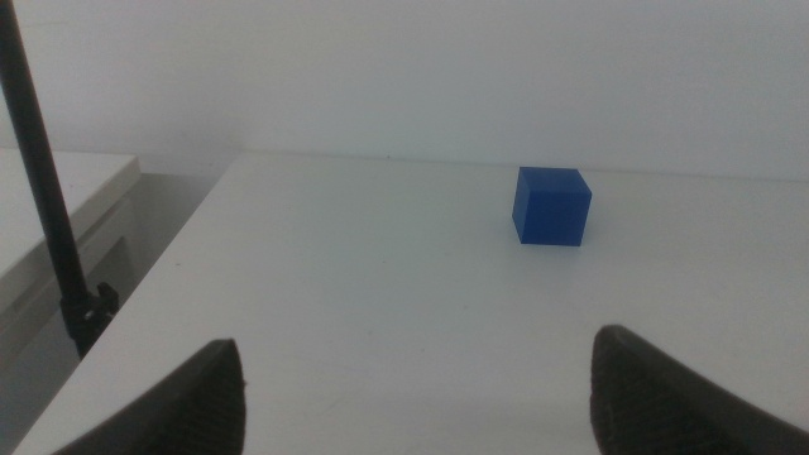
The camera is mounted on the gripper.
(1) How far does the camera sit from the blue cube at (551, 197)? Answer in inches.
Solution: 18.2
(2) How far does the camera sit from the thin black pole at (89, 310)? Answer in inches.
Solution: 18.9
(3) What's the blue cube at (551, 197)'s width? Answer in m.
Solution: 0.060
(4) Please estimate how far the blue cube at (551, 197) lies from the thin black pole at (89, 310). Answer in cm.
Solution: 39.4
